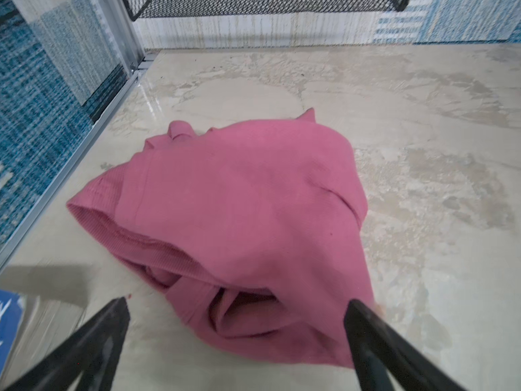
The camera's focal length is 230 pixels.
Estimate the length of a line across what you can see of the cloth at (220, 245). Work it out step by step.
Actual span ≈ 16.8 cm
Opposite edges: (111, 253), (359, 236)
Span in pixels = √((359 - 111)² + (253 - 236)²) = 249 px
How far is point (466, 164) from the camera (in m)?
0.21
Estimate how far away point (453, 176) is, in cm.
20.9
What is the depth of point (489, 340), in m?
0.14
